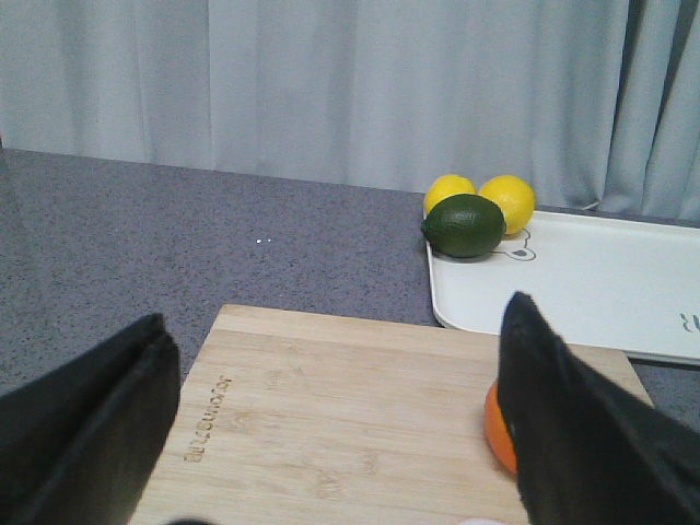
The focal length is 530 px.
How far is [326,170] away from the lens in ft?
2.377

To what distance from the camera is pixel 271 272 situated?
52.0 cm

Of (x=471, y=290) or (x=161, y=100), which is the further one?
(x=161, y=100)

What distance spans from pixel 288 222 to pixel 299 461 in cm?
34.0

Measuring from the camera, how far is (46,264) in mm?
504

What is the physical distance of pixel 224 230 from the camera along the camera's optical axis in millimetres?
590

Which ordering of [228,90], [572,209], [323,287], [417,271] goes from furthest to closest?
[572,209]
[228,90]
[417,271]
[323,287]

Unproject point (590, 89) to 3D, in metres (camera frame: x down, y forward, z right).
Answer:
(-0.179, 0.650, 0.287)

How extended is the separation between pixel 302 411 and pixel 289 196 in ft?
1.233

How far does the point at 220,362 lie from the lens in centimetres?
38.2

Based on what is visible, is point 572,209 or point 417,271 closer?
point 417,271

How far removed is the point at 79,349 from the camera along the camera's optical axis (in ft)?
1.334

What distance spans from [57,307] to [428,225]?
350 millimetres

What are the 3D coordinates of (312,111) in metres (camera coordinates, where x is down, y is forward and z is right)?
(-0.162, 0.685, -0.049)

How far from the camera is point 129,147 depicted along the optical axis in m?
0.727

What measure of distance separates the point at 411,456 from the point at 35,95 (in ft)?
2.193

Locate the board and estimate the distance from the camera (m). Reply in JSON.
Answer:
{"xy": [329, 416], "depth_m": 0.347}

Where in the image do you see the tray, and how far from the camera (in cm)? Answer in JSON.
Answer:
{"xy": [580, 279], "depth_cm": 55.5}

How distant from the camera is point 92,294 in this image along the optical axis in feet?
1.533

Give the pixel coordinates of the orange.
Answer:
(500, 430)
